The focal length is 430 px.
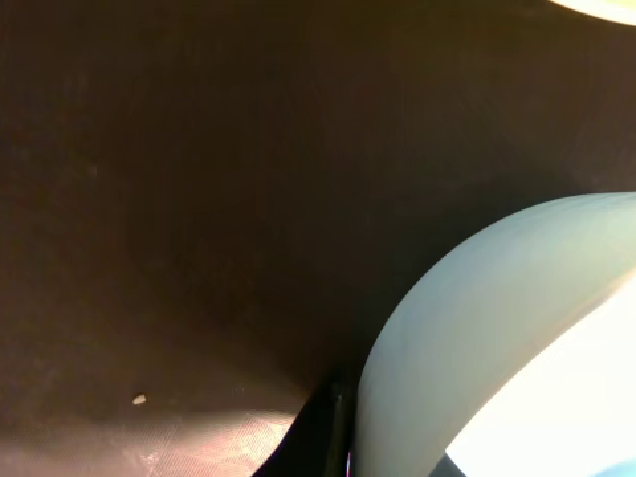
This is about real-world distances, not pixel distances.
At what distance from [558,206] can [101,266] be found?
8.6 cm

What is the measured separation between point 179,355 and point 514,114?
80mm

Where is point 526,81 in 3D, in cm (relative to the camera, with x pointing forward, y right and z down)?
(8.0, 4.1, -3.1)

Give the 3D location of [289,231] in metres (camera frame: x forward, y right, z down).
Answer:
(0.081, -0.005, -0.001)

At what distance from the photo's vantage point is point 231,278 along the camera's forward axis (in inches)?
3.21

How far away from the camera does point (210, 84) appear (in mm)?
70

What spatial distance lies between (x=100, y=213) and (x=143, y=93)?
2.1cm

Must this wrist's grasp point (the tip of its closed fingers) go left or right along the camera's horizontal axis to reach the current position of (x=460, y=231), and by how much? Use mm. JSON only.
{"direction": "right", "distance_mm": 23}

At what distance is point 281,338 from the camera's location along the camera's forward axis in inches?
3.45

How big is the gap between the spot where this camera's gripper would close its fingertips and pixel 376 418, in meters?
0.021

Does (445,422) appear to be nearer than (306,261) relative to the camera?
Yes

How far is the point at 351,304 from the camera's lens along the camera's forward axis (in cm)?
8.9

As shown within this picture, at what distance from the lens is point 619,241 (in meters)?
0.061

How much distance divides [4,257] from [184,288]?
28mm

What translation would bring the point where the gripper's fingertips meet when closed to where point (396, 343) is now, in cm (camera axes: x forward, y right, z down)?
(-1.1, 0.8, -1.3)

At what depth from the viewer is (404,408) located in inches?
2.77

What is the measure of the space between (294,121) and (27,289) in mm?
52

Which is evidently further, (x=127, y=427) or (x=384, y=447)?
(x=127, y=427)

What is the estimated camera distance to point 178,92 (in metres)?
0.070

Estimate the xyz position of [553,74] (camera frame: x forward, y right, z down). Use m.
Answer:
(0.081, 0.046, -0.032)

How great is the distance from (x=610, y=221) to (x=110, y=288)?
0.279ft

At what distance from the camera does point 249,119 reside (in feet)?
0.240

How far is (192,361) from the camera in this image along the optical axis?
85mm
